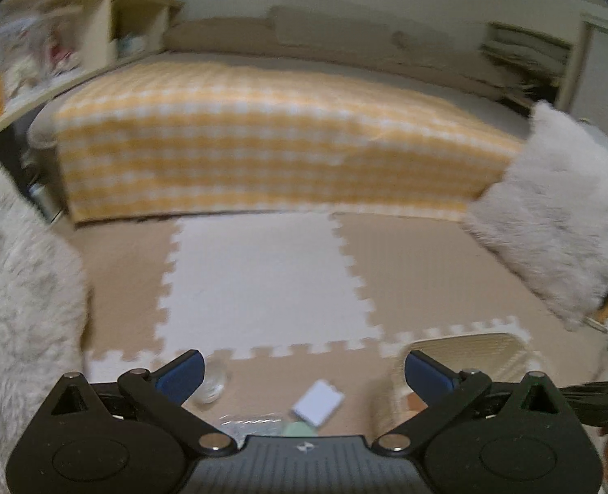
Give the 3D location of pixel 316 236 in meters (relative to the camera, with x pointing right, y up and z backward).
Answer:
(0.021, 0.018, -0.527)

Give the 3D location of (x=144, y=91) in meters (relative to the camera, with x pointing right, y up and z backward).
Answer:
(-0.247, 0.251, -0.384)

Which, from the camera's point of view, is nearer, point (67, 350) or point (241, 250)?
point (67, 350)

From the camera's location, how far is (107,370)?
11.33 inches

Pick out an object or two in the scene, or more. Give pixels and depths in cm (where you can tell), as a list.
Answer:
- white card (318, 402): 28.1 cm
- clear round lid (214, 386)

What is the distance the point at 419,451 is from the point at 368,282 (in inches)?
16.11

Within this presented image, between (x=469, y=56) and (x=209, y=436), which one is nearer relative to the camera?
(x=209, y=436)

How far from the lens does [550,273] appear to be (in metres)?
0.443

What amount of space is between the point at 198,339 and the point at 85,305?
0.155 m

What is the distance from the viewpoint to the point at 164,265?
1.414ft

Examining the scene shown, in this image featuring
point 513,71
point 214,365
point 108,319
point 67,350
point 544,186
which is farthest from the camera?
point 513,71

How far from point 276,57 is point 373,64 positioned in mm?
488

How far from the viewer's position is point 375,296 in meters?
0.437

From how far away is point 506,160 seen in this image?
1.728ft

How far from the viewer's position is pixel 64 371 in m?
0.215

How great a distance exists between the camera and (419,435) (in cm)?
5.8

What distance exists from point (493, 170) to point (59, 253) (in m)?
0.768

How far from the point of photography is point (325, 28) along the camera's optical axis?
130.6 centimetres
